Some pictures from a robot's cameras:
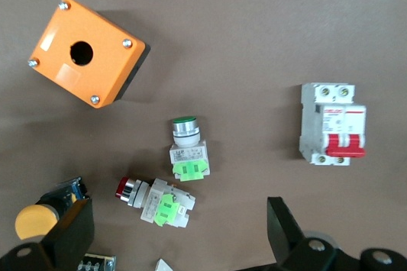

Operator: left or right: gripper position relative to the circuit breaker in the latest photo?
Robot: Left.
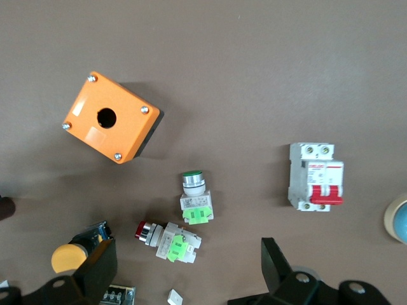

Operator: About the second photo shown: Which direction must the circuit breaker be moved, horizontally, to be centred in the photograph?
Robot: Left.
